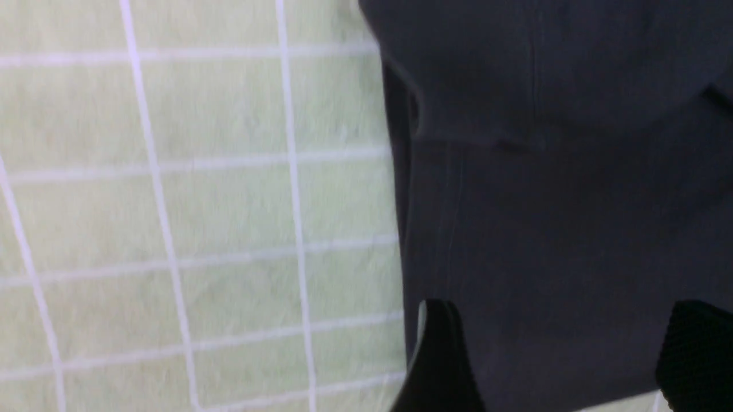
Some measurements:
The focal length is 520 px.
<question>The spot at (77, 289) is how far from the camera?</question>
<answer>Maybe 19.4 centimetres.</answer>
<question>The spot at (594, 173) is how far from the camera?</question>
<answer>Maybe 22.2 centimetres.</answer>
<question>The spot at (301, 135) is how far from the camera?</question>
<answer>Maybe 19.3 centimetres.</answer>
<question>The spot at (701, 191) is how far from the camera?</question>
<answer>Maybe 23.8 centimetres.</answer>
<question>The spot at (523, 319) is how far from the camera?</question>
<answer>Maybe 24.1 centimetres.</answer>
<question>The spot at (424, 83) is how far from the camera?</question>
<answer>Maybe 19.4 centimetres.</answer>
